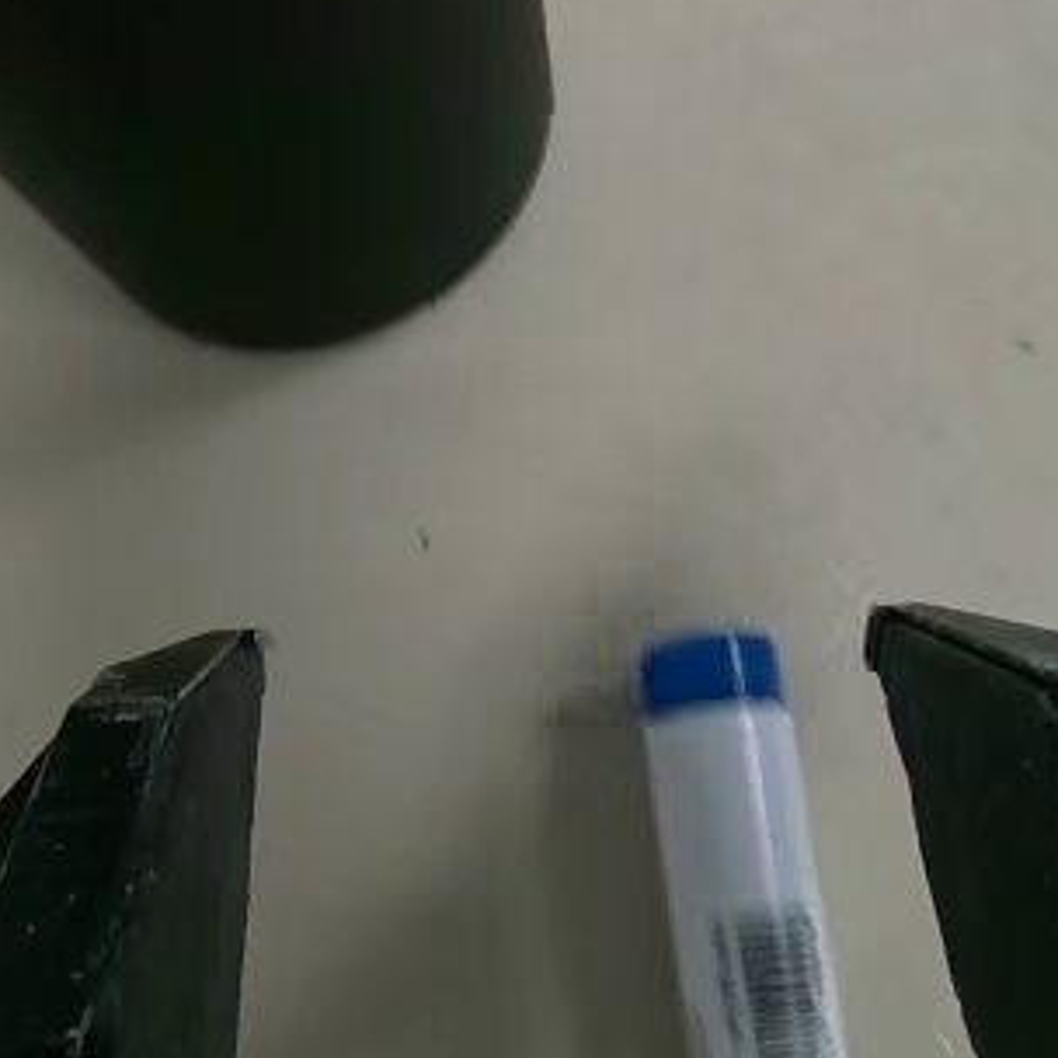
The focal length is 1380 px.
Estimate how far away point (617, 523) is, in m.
0.14
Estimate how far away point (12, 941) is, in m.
0.07
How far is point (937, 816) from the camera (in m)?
0.10
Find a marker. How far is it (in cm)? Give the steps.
Position in the image: (753, 958)
Endpoints: (678, 994), (830, 969)
Apparent size = sqrt((830 - 678)**2 + (994 - 969)**2) = 154 px
Actual size ~ 1.2 cm
Distance from the camera = focal length * actual size / apparent size = 1380 * 1.2 / 154 = 10.8 cm
